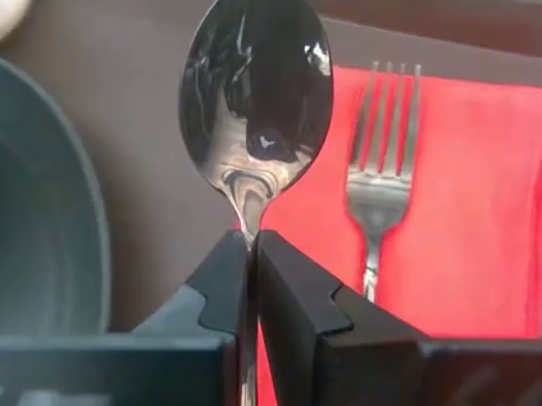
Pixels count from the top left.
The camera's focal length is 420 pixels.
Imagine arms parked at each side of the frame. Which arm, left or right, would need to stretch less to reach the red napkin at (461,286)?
right
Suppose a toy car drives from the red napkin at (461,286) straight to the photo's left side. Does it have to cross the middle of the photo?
yes
